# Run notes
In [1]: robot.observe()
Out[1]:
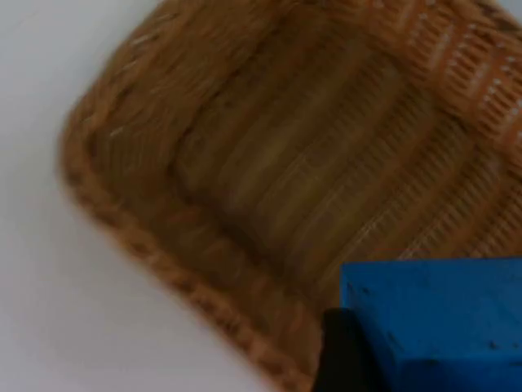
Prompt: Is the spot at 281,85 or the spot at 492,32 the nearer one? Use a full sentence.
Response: In the comparison between the spot at 281,85 and the spot at 492,32, the closer to the camera is the spot at 492,32.

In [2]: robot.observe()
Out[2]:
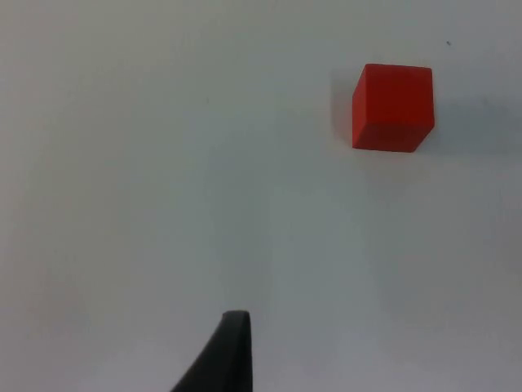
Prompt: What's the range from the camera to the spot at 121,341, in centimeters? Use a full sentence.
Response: The image puts the spot at 121,341 at a depth of 34.2 cm.

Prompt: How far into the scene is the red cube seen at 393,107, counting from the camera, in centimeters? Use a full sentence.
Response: The camera sees the red cube seen at 393,107 at a depth of 35.3 cm.

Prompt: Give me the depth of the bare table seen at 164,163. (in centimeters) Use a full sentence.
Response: The bare table seen at 164,163 lies at roughly 38.4 cm from the camera.

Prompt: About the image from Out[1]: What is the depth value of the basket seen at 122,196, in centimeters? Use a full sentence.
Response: The range from the camera to the basket seen at 122,196 is 23.5 cm.

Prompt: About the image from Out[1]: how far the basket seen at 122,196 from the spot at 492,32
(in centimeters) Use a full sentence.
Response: The straight-line distance between the basket seen at 122,196 and the spot at 492,32 is 18.1 cm.

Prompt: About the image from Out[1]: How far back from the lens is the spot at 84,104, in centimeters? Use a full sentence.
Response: As far as I can tell, the spot at 84,104 is 21.7 cm from the camera.

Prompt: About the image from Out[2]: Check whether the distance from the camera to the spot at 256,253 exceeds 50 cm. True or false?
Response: false

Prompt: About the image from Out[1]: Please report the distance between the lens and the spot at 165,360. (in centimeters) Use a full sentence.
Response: The distance between the lens and the spot at 165,360 is 26.2 cm.

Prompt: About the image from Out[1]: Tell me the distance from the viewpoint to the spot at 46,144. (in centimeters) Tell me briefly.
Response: The spot at 46,144 sits 27.9 cm from the camera.

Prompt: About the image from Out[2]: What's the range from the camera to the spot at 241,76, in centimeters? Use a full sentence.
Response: The distance between the lens and the spot at 241,76 is 41.1 cm.

